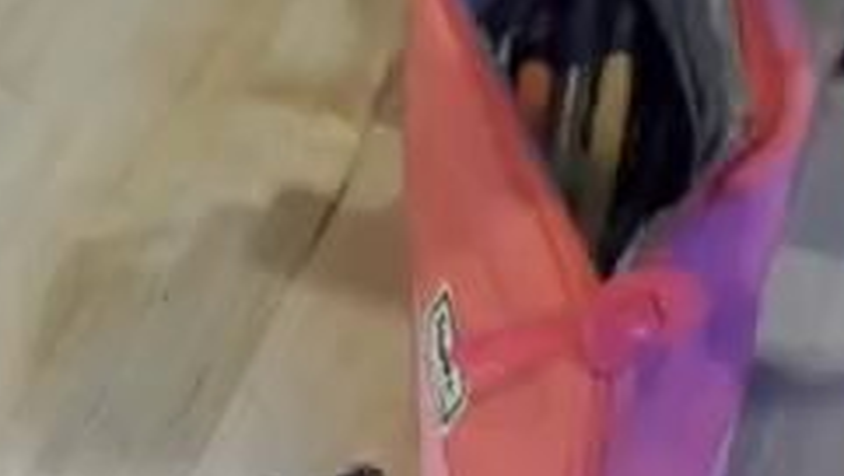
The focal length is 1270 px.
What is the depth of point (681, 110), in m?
0.38
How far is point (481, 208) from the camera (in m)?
0.32
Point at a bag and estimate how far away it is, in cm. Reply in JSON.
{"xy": [583, 334], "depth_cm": 28.5}
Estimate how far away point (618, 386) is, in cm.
28.7
